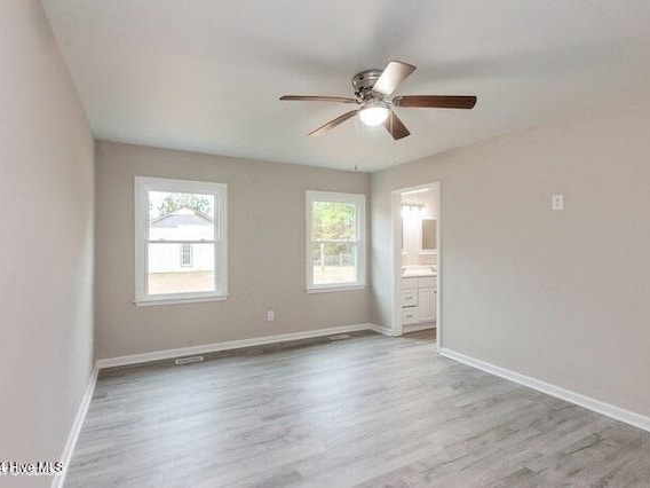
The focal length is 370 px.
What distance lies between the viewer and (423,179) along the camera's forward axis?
4.75m

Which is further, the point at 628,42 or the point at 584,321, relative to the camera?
the point at 584,321

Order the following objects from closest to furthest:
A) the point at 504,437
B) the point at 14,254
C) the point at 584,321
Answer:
the point at 14,254
the point at 504,437
the point at 584,321

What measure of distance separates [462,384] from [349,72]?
9.53 ft

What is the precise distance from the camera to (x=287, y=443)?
2.50m

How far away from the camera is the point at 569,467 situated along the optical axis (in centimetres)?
223

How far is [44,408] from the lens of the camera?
177 cm

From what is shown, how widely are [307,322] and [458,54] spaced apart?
154 inches

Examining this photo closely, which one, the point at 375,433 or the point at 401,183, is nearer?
the point at 375,433

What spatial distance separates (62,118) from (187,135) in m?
1.60

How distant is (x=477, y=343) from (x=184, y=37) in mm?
3823

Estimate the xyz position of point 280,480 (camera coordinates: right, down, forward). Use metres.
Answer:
(-0.25, 1.34, 2.12)

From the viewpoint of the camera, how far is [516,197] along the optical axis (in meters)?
3.61

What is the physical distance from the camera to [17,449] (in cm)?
140

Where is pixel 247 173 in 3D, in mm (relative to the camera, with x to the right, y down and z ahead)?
(-992, -905, 4814)

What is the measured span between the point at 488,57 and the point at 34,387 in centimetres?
290

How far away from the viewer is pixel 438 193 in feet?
14.7

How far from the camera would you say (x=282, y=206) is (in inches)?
199

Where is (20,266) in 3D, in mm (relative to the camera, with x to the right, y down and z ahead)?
(-1177, 86, 1452)

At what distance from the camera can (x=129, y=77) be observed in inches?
99.4

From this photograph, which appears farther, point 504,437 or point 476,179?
point 476,179

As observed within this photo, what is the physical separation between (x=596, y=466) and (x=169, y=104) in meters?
3.84

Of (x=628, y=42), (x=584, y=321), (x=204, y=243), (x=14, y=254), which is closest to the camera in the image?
(x=14, y=254)
